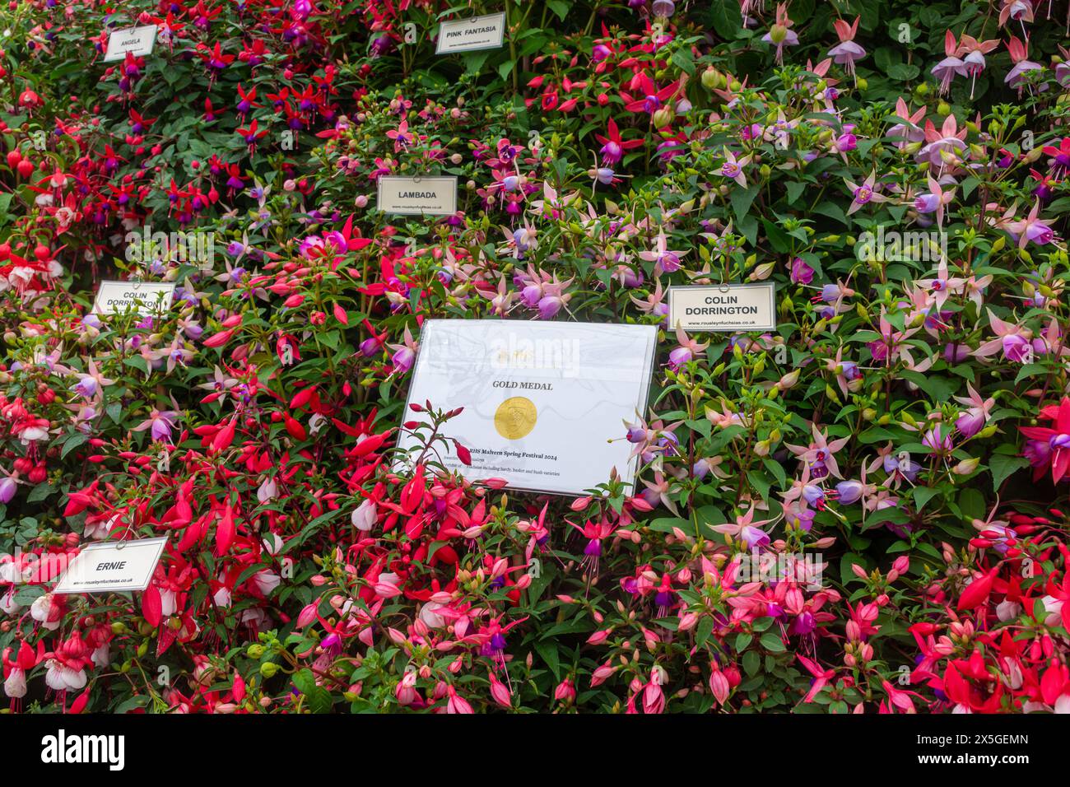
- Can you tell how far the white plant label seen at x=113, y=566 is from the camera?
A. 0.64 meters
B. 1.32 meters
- B
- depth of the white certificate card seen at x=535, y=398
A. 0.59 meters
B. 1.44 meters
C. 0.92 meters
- B
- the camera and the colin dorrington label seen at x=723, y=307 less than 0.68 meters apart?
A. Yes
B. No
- B
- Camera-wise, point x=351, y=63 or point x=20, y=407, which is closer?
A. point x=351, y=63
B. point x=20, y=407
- B
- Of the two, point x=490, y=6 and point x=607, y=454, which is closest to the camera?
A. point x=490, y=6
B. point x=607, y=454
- B
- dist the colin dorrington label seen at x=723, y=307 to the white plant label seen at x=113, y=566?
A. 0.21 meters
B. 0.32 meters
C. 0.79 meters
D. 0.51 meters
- C
